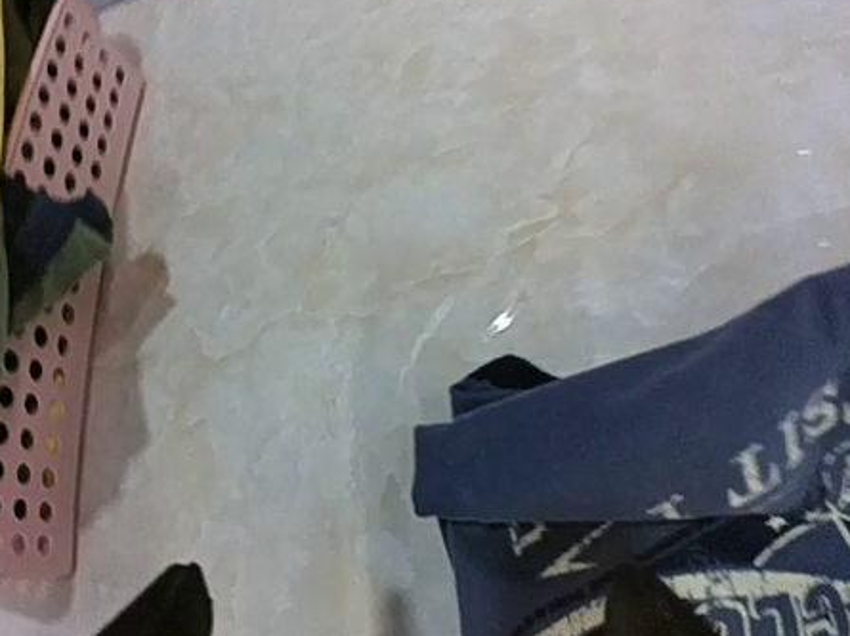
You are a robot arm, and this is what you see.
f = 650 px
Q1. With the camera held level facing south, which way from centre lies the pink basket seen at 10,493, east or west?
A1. east

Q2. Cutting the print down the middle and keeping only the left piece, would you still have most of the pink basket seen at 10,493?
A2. yes

